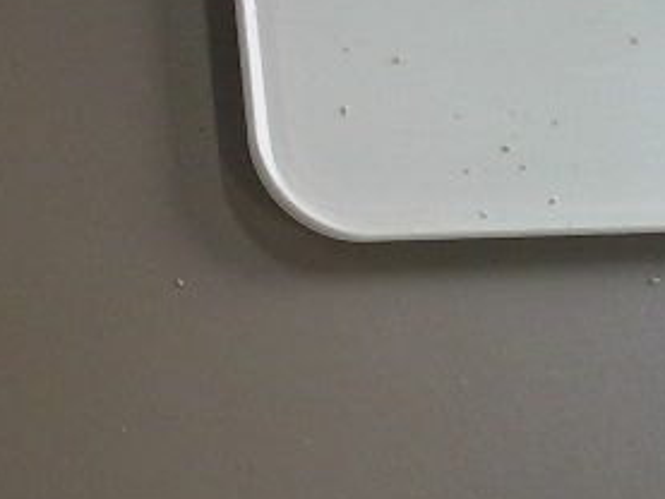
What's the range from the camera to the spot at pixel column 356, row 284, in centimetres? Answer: 34.7 centimetres.
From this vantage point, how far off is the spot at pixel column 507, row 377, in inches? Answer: 14.0 inches.
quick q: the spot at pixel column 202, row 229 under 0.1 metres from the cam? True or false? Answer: False.
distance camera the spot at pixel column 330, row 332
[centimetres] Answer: 34.0 centimetres.
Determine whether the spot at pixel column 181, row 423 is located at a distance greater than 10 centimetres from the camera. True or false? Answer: True.
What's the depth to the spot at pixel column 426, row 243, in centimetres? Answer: 35.9 centimetres.
